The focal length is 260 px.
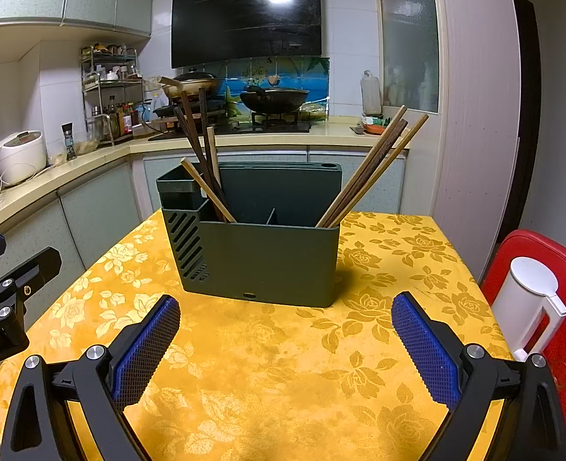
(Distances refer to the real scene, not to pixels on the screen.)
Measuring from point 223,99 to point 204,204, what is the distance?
1308 mm

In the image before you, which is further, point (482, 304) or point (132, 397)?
point (482, 304)

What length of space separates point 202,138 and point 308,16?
0.855 m

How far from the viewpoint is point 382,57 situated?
1.160m

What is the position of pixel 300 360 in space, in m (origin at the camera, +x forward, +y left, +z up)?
(0.252, -0.018, -0.136)

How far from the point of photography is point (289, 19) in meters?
1.035

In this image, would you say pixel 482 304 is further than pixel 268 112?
No

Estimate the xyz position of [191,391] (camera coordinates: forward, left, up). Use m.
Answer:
(0.215, 0.090, -0.159)

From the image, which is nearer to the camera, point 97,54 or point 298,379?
point 298,379

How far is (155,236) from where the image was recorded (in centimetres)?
49.2

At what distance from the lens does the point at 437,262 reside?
38.6 centimetres

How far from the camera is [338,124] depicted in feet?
4.241

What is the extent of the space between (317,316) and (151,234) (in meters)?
0.380

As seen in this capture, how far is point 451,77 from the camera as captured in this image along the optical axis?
0.527 m

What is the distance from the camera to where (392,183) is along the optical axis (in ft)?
3.176

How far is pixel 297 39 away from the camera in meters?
1.092

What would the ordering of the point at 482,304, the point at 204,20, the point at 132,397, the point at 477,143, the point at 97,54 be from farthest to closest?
the point at 204,20 > the point at 97,54 > the point at 477,143 > the point at 482,304 > the point at 132,397

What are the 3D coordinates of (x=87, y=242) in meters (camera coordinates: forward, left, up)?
(0.808, 0.750, -0.052)

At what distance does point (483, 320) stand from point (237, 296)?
0.337 m

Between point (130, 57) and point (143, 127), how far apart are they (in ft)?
1.742

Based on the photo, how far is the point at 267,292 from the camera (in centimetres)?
32.3

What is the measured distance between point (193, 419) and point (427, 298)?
32.0cm

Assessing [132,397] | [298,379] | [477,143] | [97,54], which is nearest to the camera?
[132,397]
